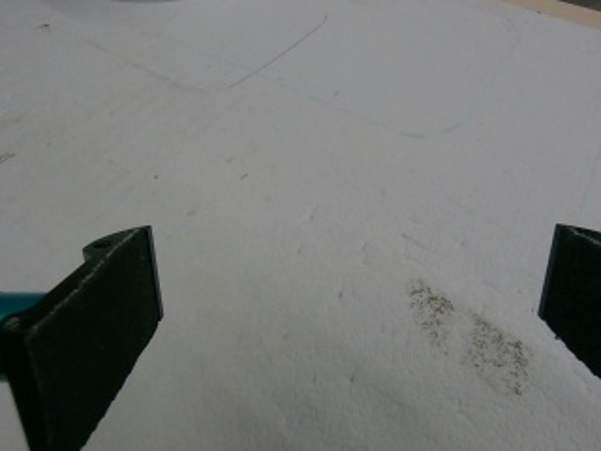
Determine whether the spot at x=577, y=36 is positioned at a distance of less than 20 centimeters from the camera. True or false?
false
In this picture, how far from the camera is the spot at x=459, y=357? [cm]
15.0 centimeters
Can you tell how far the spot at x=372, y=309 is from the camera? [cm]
16.3 centimeters
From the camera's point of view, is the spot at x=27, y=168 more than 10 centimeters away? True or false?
true
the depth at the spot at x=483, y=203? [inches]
7.8 inches
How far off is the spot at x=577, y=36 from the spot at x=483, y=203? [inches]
8.2 inches
